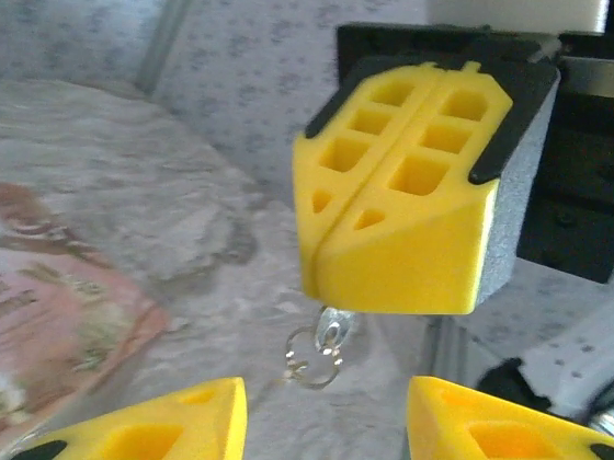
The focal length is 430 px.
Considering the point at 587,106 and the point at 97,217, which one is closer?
the point at 587,106

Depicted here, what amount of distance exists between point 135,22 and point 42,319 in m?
0.649

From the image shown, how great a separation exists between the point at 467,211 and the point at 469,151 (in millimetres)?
16

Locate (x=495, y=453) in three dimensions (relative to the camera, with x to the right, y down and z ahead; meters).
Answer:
(0.032, 0.038, 0.070)

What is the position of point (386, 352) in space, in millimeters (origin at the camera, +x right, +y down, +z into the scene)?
(112, 173, 600)

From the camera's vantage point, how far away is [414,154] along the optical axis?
93mm

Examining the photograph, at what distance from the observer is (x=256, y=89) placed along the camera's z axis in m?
0.799

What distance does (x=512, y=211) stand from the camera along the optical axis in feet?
0.323

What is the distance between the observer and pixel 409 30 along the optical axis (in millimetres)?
129

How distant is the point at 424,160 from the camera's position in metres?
0.091

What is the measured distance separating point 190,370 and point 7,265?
0.183m

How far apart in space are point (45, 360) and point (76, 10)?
0.588m

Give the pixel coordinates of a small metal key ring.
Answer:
[319, 354]

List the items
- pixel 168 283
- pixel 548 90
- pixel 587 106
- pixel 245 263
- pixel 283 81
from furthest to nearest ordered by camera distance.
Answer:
pixel 283 81 > pixel 245 263 > pixel 168 283 > pixel 587 106 > pixel 548 90

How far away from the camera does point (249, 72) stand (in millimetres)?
795

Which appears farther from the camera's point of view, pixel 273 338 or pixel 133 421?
pixel 273 338

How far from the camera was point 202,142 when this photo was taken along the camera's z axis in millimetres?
785

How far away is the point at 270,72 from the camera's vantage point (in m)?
0.781
